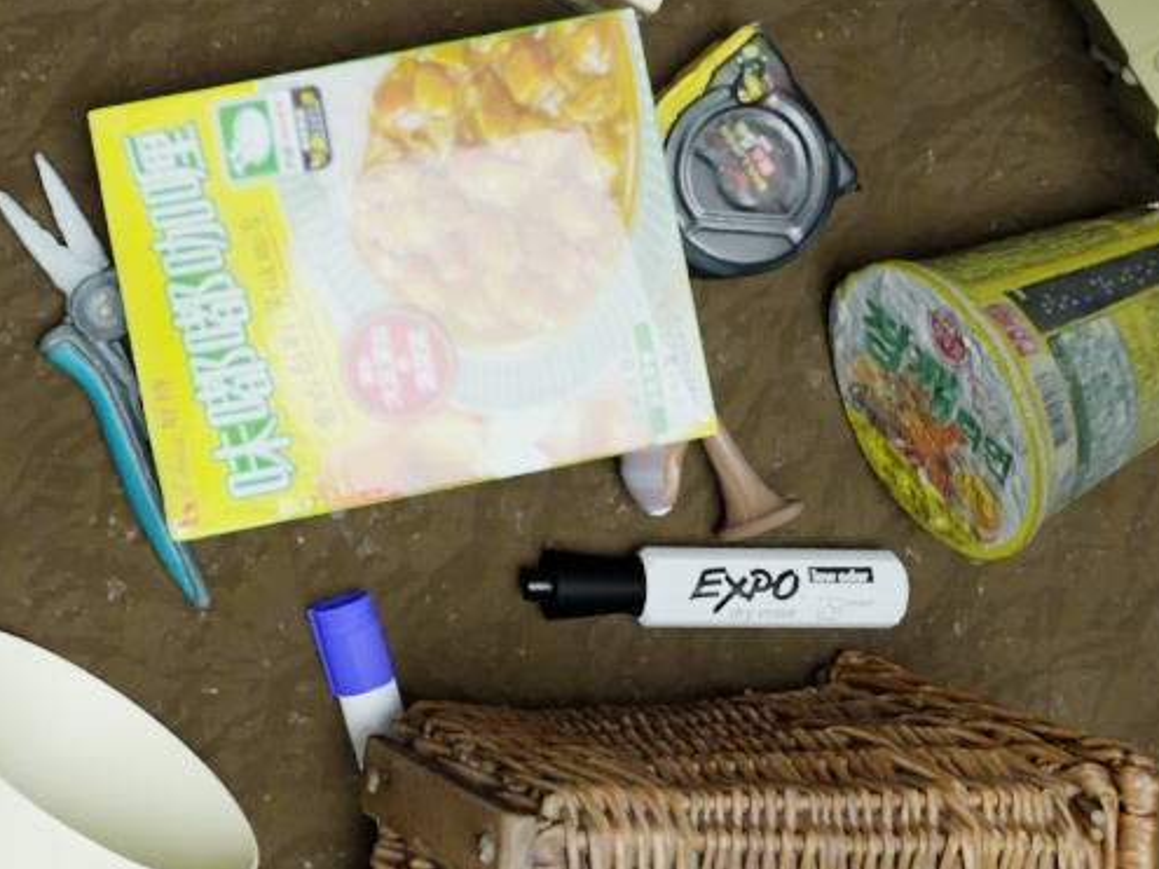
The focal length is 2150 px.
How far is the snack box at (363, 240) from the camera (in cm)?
64.7
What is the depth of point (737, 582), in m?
0.683
